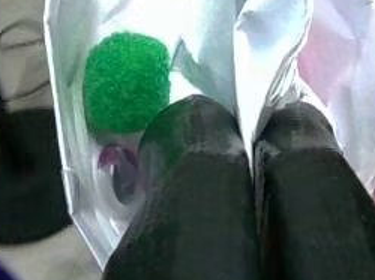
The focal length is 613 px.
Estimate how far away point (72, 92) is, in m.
0.117
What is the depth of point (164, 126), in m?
0.092
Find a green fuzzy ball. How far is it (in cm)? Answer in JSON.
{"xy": [126, 83], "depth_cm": 11.2}
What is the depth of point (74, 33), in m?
0.116
